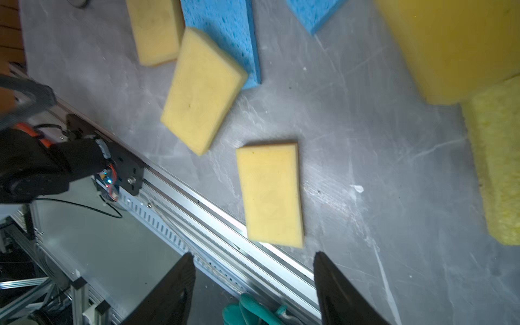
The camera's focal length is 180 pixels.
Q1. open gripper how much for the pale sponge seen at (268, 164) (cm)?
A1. Roughly 6.9 cm.

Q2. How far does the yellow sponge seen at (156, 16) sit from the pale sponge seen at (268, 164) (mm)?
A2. Roughly 202 mm.

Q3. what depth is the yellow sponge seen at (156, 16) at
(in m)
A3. Roughly 0.208 m.

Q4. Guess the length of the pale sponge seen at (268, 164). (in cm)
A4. Roughly 11.7 cm.

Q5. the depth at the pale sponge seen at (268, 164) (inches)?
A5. Roughly 8.0 in.

